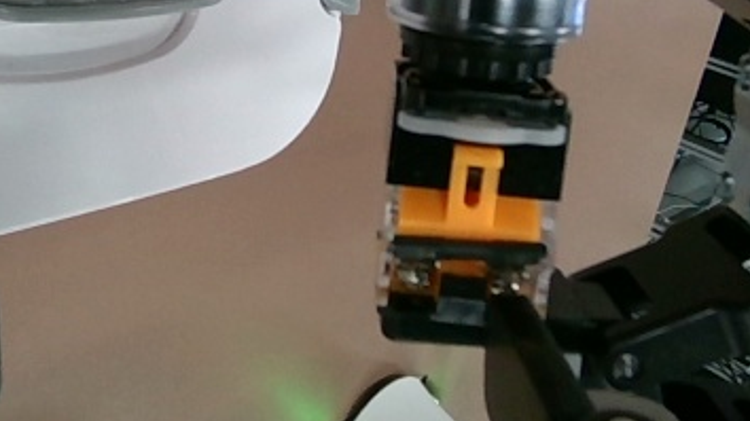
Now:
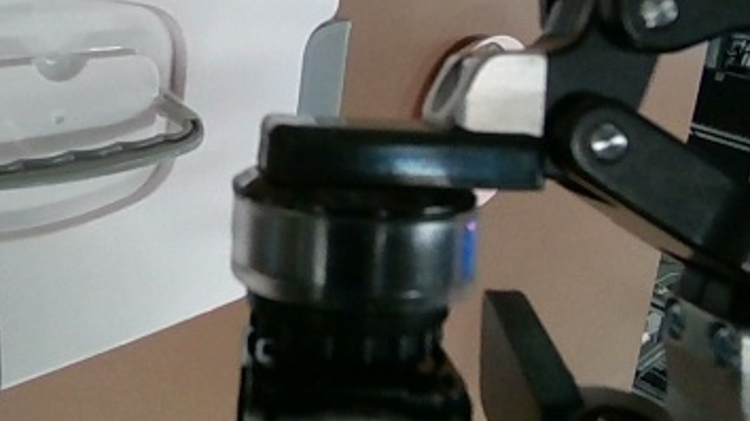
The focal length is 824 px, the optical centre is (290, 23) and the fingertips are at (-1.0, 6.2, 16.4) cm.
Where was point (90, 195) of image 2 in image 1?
[111, 47]
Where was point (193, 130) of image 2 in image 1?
out of view
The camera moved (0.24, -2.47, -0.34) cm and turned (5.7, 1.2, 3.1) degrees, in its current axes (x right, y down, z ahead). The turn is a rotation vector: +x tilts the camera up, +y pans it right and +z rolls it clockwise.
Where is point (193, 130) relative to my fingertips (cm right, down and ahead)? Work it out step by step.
Same point in image 1: out of view, so can't triangulate
Depth by eye ≈ 34.5 cm
Right of the camera = (x − centre x) × depth / focal length = (193 − 290) × 34.5 / 824 = -4.1 cm
Down from the camera = (y − centre y) × depth / focal length = (130 − 23) × 34.5 / 824 = 4.5 cm
From the fingertips = (right, down, depth) − fingertips = (-4.1, 4.5, 34.5) − (-1.0, 6.2, 16.4) = (-3.1, -1.7, 18.1) cm
If I closed now, would that point be between the fingertips? no
